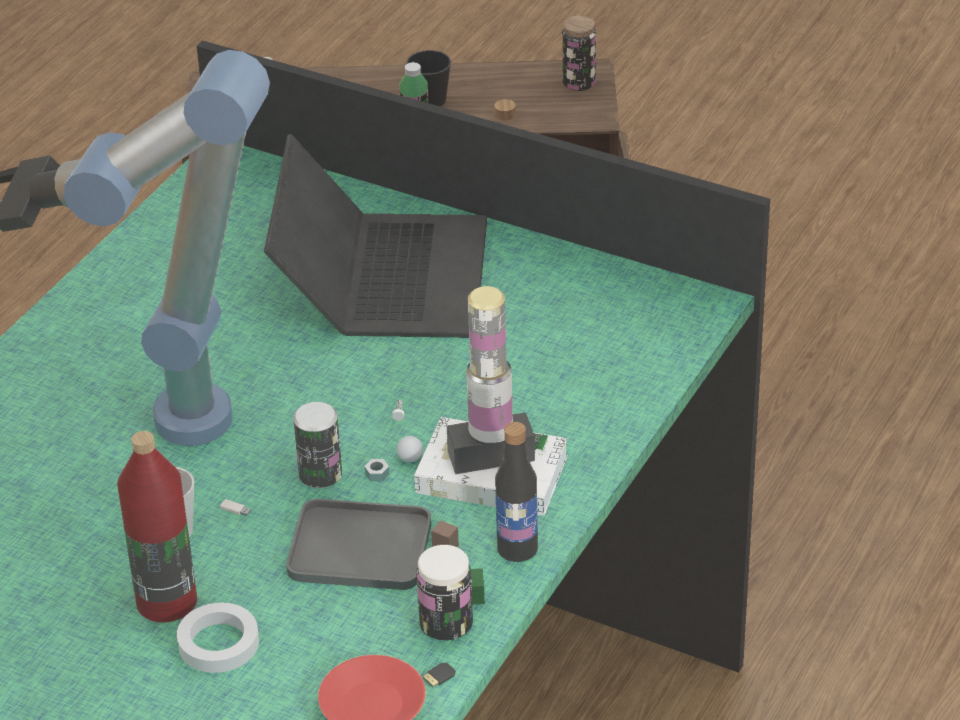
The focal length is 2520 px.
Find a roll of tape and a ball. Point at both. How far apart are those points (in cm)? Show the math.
Roll of tape: at (220, 657), depth ~ 349.6 cm
Ball: at (409, 449), depth ~ 380.7 cm
Gap in the image plane ~ 37.6 cm
Depth gap = 380.7 - 349.6 = 31.1 cm
Straight-line distance = sqrt(gap in the image plane**2 + depth gap**2) = sqrt(37.6**2 + 31.1**2) = 48.8 cm
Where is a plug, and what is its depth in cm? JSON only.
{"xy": [234, 507], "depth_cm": 375.4}
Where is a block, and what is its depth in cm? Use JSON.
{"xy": [445, 534], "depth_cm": 365.1}
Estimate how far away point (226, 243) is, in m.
4.274
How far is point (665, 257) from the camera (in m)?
4.169
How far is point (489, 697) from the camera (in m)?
4.655
